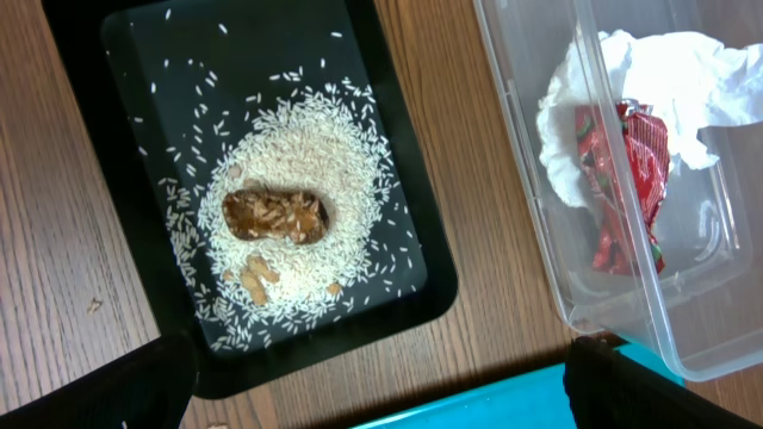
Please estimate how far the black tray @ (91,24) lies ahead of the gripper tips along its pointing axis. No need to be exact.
0.21 metres
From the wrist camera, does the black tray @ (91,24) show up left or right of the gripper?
Left
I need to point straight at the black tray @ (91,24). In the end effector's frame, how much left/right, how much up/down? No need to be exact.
0.19 metres left, then 0.07 metres up
